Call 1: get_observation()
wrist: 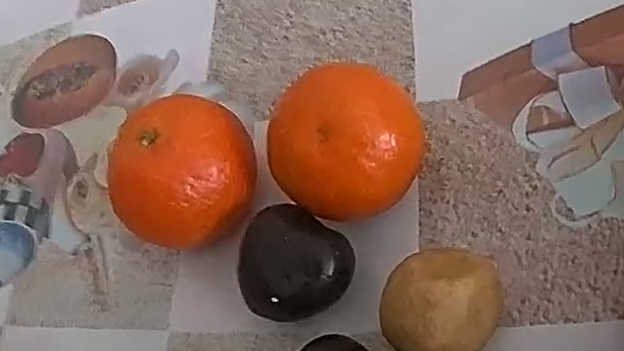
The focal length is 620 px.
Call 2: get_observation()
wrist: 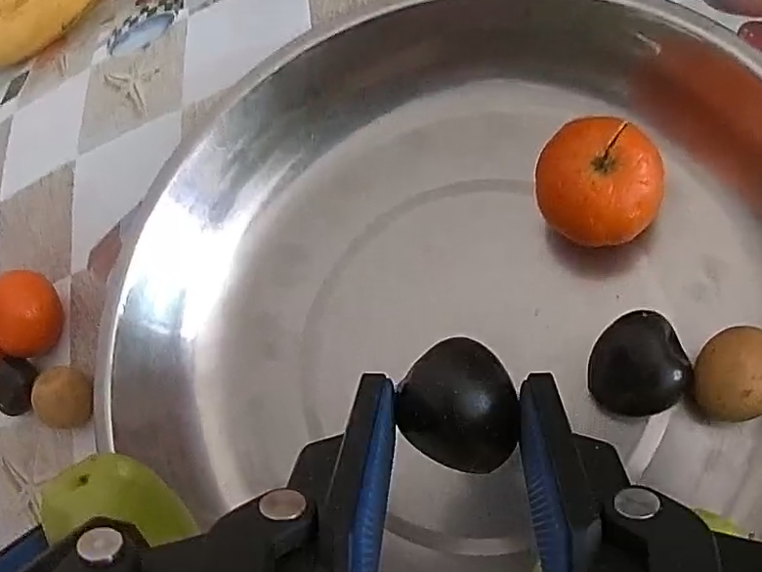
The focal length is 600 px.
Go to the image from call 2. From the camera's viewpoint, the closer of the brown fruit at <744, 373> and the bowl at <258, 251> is the brown fruit.
